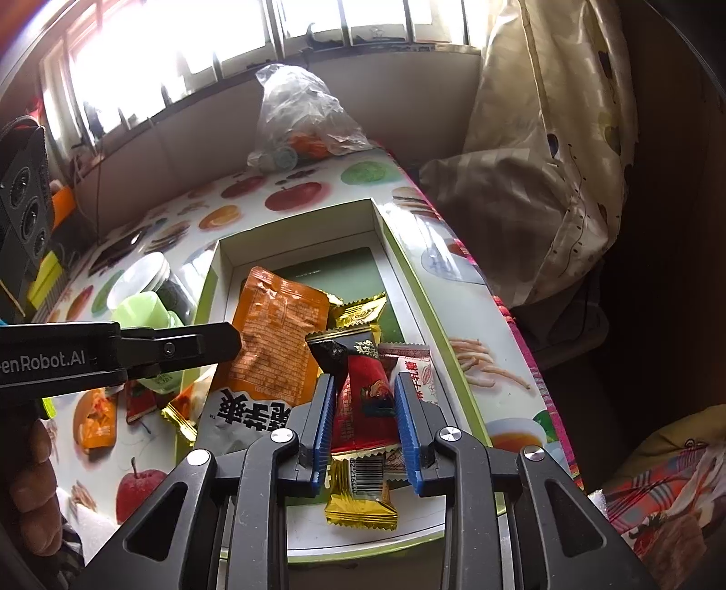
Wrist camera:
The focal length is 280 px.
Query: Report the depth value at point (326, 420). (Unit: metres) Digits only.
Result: 0.090
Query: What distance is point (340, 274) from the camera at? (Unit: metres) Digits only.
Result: 0.222
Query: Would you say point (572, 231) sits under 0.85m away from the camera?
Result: Yes
